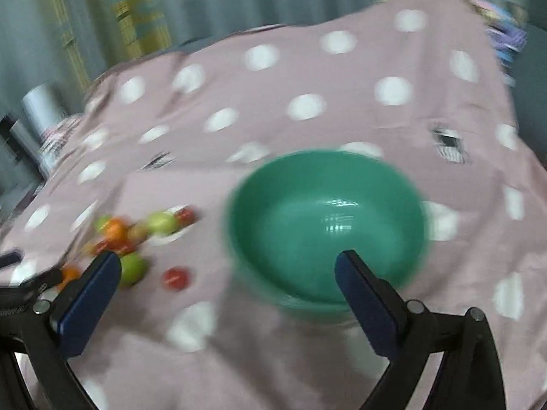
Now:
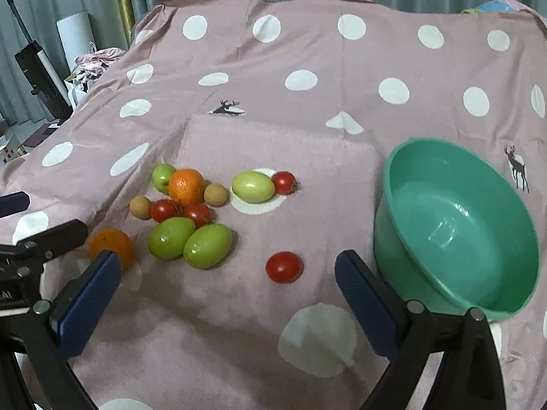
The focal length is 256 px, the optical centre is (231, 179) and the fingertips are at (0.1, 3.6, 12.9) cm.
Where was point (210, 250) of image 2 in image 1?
[127, 274]
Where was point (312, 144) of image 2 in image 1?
[213, 179]
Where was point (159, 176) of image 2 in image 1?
[101, 225]
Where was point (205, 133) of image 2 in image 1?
[135, 187]
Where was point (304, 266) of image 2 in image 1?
[194, 275]
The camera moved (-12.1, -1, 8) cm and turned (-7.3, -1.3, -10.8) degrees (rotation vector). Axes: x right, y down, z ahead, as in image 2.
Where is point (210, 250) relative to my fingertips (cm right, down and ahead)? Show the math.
In image 1: (127, 274)
Lens distortion: too large to triangulate
Depth by eye ≈ 21.6 cm
Right of the camera ≈ -1.9 cm
Down from the camera ≈ 6.1 cm
Offset = (right, down, depth) - fingertips = (-1.9, 6.1, 21.6) - (0.1, 3.6, 12.9) = (-2.0, 2.5, 8.7) cm
Between the fingers? no
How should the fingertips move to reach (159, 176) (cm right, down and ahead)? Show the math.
In image 1: (101, 225)
Lens distortion: too large to triangulate
Depth by eye ≈ 29.9 cm
Right of the camera ≈ -8.7 cm
Down from the camera ≈ -0.4 cm
Offset = (right, down, depth) - fingertips = (-8.7, -0.4, 29.9) - (0.1, 3.6, 12.9) = (-8.8, -4.0, 17.0) cm
Between the fingers? no
